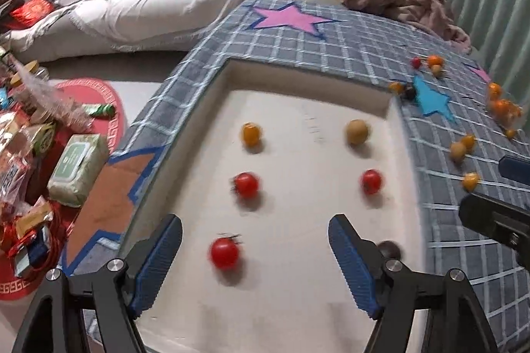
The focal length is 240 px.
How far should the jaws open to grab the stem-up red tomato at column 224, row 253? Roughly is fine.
21 mm
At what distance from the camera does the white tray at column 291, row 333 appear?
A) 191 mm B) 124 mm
B
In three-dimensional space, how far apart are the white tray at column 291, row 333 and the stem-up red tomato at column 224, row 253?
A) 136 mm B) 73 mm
B
